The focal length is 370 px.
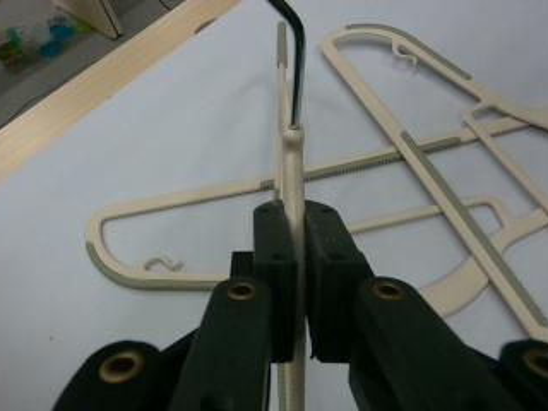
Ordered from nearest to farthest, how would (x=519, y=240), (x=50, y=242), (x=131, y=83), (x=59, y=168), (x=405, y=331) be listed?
(x=405, y=331) < (x=519, y=240) < (x=50, y=242) < (x=59, y=168) < (x=131, y=83)

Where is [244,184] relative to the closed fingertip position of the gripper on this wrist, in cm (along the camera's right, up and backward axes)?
(-2.9, 2.3, -16.5)

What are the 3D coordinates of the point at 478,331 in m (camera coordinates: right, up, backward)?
(0.114, -0.071, -0.211)

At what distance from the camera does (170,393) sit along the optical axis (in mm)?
61

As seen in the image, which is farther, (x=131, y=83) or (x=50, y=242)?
(x=131, y=83)

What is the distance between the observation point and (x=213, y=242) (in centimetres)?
25.9

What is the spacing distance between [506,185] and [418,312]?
0.23m

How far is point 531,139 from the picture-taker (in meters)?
0.27

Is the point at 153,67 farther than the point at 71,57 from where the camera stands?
No

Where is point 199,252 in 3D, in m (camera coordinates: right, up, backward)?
(-0.052, -0.033, -0.256)

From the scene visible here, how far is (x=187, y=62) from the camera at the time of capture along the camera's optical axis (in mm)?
369

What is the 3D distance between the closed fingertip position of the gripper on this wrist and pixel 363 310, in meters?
0.05

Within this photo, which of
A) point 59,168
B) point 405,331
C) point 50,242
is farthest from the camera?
point 59,168

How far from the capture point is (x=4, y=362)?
0.23 m

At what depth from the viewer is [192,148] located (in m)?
0.31

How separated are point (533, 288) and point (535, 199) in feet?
0.20

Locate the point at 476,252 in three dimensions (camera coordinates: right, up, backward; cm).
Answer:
(12.3, -2.9, -22.8)

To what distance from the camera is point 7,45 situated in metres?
1.54

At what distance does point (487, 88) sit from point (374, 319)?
0.29 meters

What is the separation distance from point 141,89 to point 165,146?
0.276 ft

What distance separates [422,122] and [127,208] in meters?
0.24

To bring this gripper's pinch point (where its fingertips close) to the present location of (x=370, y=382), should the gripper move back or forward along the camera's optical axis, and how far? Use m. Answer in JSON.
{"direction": "back", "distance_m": 0.043}

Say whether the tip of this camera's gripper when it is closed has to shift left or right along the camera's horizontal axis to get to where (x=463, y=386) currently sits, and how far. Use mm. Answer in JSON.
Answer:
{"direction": "right", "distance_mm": 20}

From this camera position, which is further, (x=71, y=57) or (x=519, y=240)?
(x=71, y=57)

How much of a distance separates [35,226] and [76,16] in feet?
5.91

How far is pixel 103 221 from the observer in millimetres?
279

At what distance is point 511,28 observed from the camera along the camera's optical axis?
1.090ft
